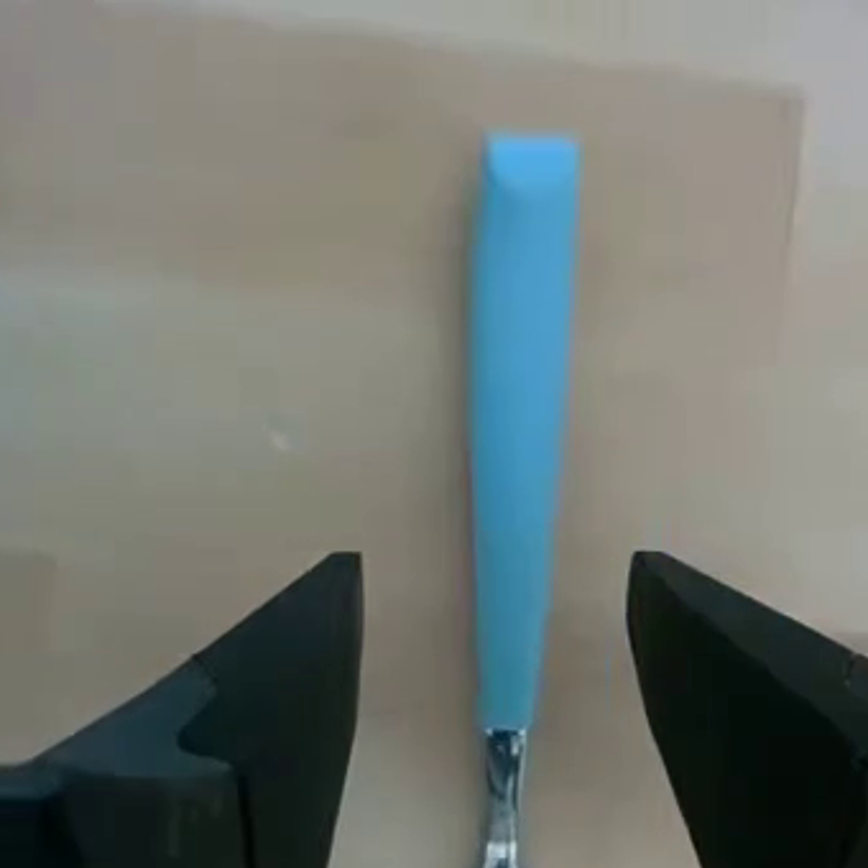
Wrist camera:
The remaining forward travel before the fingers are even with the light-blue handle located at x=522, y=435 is 2.2 cm.
